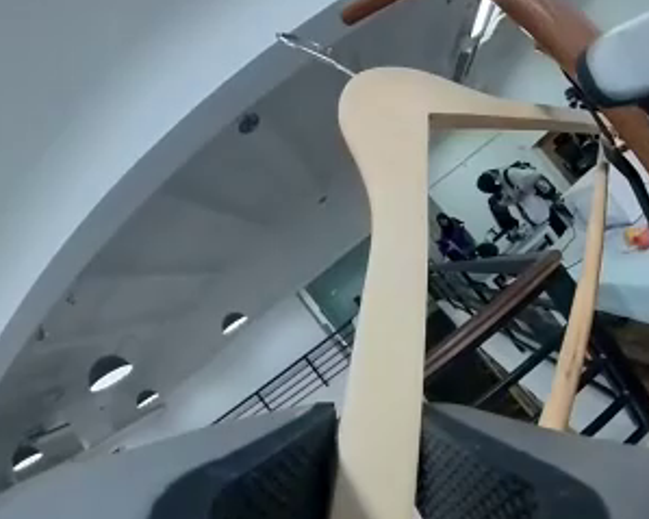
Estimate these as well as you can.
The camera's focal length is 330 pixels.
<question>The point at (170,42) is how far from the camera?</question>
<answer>roughly 109.1 cm</answer>
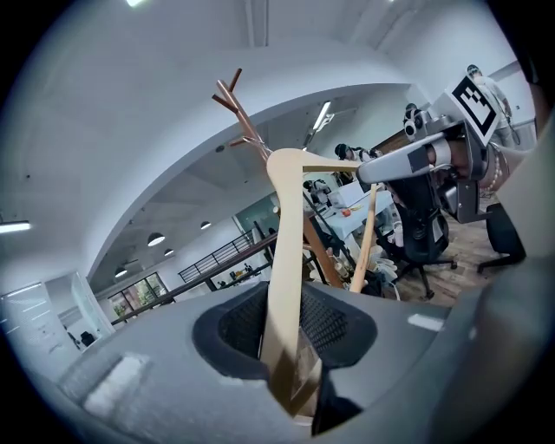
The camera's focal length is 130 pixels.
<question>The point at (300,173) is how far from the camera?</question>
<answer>roughly 14.4 cm</answer>
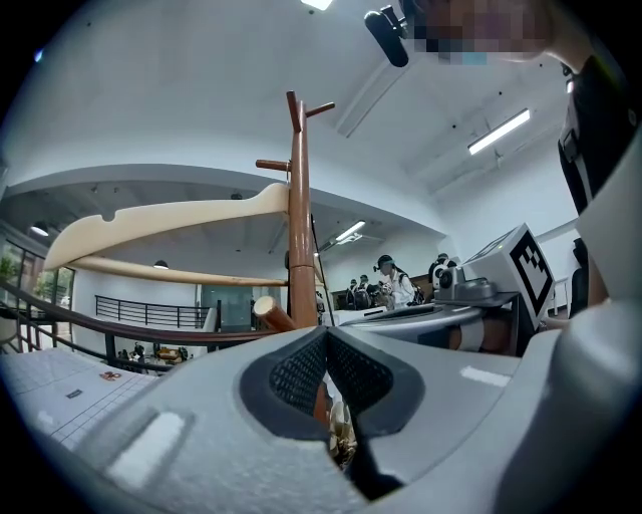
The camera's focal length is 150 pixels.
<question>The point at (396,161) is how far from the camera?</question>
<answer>roughly 222.8 cm</answer>
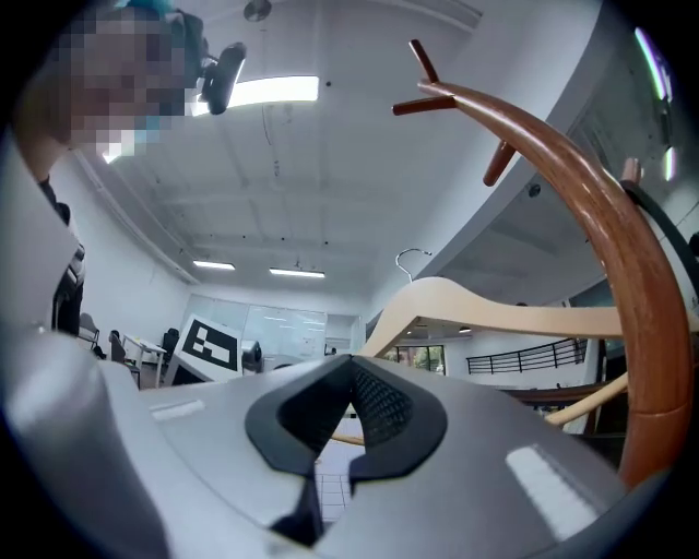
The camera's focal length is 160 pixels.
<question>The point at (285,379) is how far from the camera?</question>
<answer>roughly 6.9 cm</answer>
